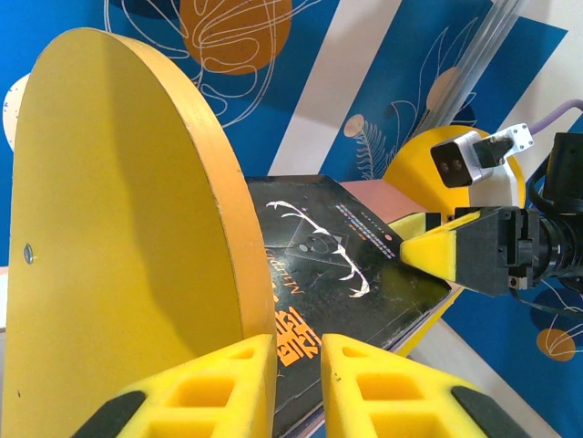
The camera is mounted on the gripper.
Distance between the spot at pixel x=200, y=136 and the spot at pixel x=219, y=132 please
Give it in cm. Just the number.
0.6
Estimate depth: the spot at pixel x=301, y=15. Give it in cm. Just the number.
51.1
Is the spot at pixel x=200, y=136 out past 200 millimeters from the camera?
No
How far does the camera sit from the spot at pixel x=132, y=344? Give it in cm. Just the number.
12.6
